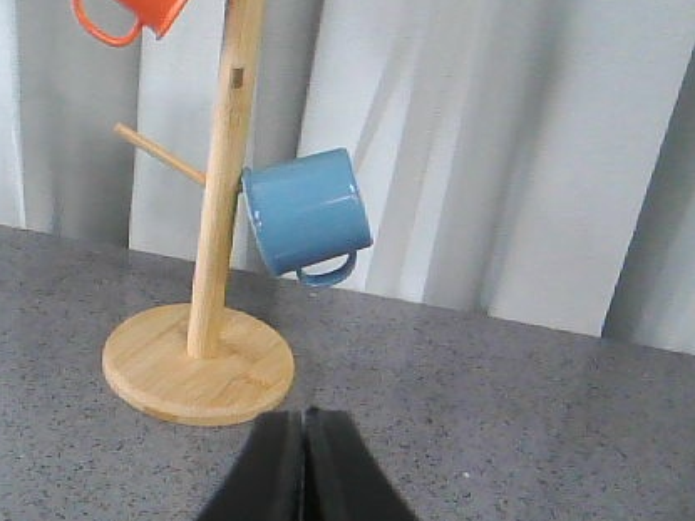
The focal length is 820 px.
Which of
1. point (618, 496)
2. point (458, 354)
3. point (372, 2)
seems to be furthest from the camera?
point (458, 354)

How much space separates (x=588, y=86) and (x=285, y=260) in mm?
273

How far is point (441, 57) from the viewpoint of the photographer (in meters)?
0.612

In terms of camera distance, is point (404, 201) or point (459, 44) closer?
point (459, 44)

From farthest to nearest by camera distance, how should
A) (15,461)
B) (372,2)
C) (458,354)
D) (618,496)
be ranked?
1. (458,354)
2. (372,2)
3. (618,496)
4. (15,461)

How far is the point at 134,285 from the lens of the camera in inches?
25.45

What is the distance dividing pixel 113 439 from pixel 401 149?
0.306 metres

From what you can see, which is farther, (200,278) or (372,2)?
(372,2)

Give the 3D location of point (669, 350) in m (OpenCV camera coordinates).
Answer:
(0.270, 0.076, 0.706)

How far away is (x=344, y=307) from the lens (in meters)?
0.674

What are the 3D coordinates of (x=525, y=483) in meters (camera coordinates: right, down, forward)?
(0.111, 0.140, 0.521)

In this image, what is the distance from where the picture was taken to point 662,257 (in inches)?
27.06

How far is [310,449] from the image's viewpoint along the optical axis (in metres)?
0.099

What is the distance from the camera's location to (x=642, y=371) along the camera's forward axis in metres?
0.670

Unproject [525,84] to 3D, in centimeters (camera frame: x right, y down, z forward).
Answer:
(13.5, -13.4, 63.6)

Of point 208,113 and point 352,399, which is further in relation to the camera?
point 208,113

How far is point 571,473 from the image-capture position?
1.770 ft

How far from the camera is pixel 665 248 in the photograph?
26.95 inches

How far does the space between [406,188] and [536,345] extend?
0.545ft

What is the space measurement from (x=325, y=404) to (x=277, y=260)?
118 mm

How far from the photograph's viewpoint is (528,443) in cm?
55.9

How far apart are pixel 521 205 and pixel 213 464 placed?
0.332 m

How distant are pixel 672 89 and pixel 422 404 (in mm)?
286
